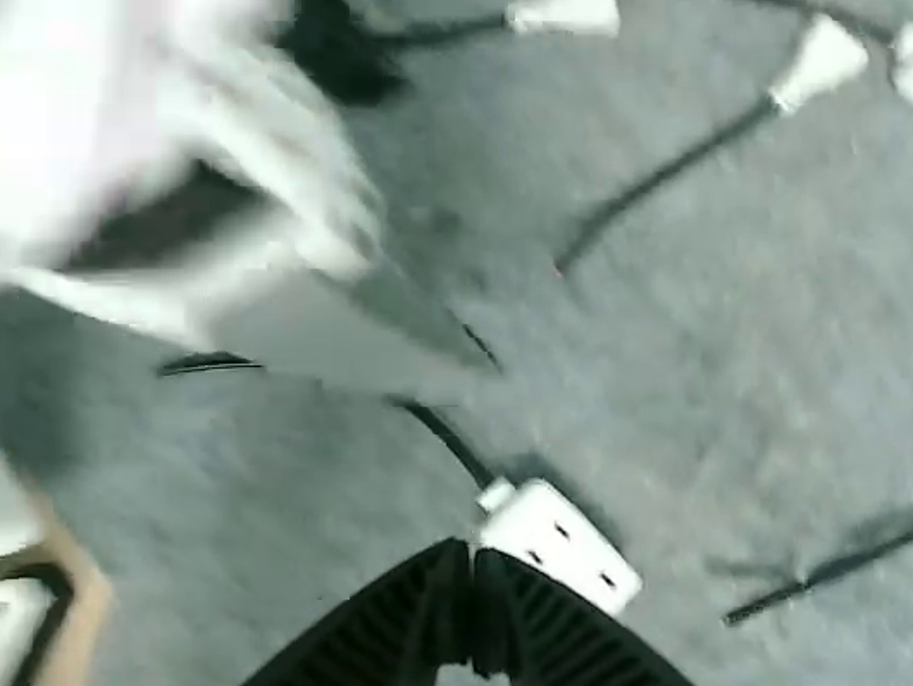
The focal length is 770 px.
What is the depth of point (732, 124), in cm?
30.0
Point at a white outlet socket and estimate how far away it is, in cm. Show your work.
Position in the image: (558, 547)
Edges: (481, 495), (642, 582)
Size in pixels = sqrt((642 - 481)**2 + (582 - 495)**2) = 183 px
Physical size ~ 5.9 cm
Depth = focal length * physical size / size in pixels = 770 * 5.9 / 183 = 24.8 cm
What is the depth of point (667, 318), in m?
0.281
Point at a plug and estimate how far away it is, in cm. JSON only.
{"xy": [820, 59], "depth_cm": 29.5}
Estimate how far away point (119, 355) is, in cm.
25.8
